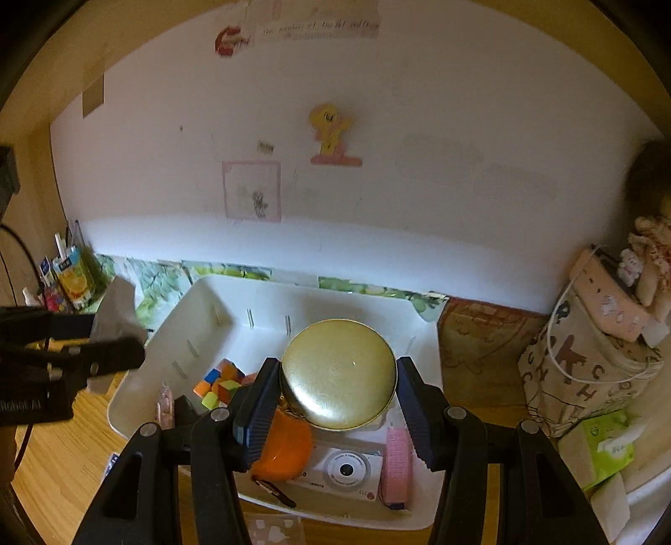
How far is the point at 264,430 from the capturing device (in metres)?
0.08

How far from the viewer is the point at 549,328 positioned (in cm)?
24.0

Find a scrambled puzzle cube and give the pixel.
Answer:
(218, 383)

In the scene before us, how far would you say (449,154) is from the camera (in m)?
0.20

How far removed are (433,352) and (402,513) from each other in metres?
0.17

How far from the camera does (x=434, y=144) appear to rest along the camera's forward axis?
0.20 m

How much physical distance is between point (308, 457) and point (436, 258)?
237mm

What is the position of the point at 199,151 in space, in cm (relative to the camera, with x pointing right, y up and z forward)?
(-15.9, 16.4, 22.8)

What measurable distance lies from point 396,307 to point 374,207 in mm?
123

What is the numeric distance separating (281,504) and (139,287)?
45.3 cm

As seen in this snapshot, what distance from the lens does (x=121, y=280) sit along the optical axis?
130mm

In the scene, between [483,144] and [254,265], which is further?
[254,265]

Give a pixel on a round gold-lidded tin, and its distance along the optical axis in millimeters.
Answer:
(339,373), 107 millimeters

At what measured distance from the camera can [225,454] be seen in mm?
61

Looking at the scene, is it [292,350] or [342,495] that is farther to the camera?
[342,495]

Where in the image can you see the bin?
(139,385)

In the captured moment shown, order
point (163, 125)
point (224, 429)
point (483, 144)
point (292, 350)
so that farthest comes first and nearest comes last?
point (163, 125) → point (483, 144) → point (292, 350) → point (224, 429)

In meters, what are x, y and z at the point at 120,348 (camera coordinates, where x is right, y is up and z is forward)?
(-0.116, -0.028, 0.098)

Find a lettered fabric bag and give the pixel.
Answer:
(587, 369)

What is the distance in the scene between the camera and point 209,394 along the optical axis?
0.736 ft

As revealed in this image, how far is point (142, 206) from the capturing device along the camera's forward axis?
28.1 cm
